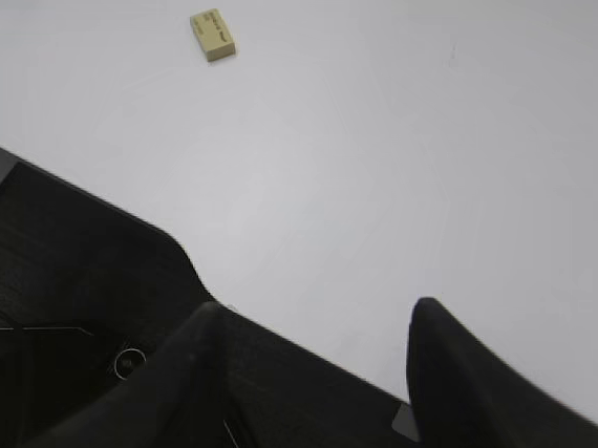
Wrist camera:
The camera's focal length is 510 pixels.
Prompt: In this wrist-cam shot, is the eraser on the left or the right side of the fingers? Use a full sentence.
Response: To bring the tool in line with the eraser, nudge it left.

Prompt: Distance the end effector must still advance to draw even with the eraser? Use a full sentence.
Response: To be level with the eraser, the gripper must still advance 0.284 meters.

